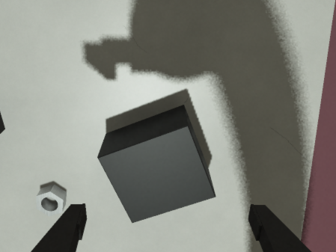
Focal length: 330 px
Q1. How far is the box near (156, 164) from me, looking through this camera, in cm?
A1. 26.3 cm.

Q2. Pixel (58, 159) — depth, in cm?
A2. 31.3 cm.

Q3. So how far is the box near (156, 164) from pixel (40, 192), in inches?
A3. 5.2 in.

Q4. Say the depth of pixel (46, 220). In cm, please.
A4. 34.0 cm.

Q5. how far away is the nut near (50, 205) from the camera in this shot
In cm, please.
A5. 32.6 cm.

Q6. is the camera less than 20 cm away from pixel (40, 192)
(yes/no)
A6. No.

